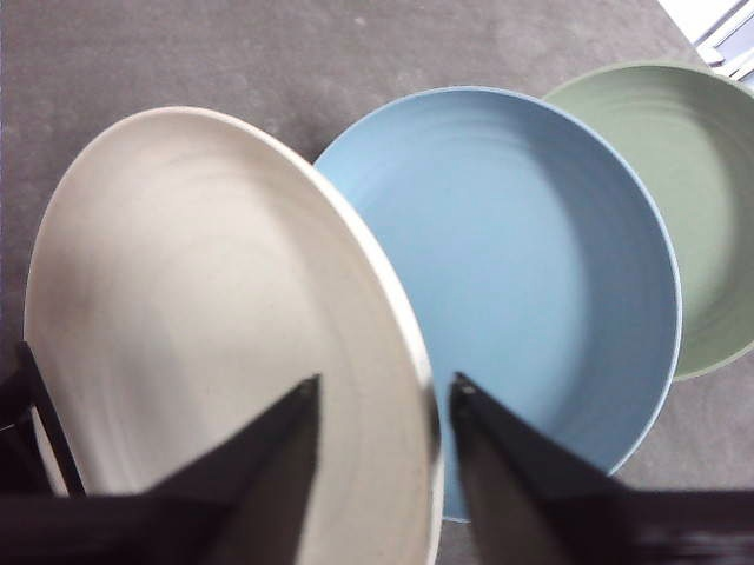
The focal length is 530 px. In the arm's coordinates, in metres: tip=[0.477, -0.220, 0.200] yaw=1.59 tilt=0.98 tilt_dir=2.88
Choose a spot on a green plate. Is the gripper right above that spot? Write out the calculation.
Green plate: pixel (679, 120)
Where the gripper would land: (385, 391)
Error right in the image ~ 0.200 m
Error up in the image ~ 0.207 m
Image right, in the arm's axes = (cos(yaw), sin(yaw)) = (cos(1.59), sin(1.59)) = (-0.019, 1.000)
Image up, in the arm's axes = (-sin(yaw), cos(yaw)) = (-1.000, -0.019)
Move = error right * image right + error up * image up = 0.200 * (-0.019, 1.000) + 0.207 * (-1.000, -0.019) = (-0.211, 0.196) m
Target = tip + move = (0.477, -0.220) + (-0.211, 0.196) = (0.266, -0.024) m
Length of the move = sqrt((-0.211)**2 + 0.196**2) = 0.288 m
Lined up (within 0.02 m)? 0.288 >= 0.02, so no
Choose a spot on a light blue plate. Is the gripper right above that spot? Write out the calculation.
Light blue plate: pixel (522, 236)
Where the gripper would land: (385, 391)
Error right in the image ~ 0.089 m
Error up in the image ~ 0.105 m
Image right, in the arm's axes = (cos(yaw), sin(yaw)) = (cos(1.59), sin(1.59)) = (-0.019, 1.000)
Image up, in the arm's axes = (-sin(yaw), cos(yaw)) = (-1.000, -0.019)
Move = error right * image right + error up * image up = 0.089 * (-0.019, 1.000) + 0.105 * (-1.000, -0.019) = (-0.107, 0.087) m
Target = tip + move = (0.477, -0.220) + (-0.107, 0.087) = (0.370, -0.133) m
Length of the move = sqrt((-0.107)**2 + 0.087**2) = 0.138 m
Lined up (within 0.02 m)? 0.138 >= 0.02, so no
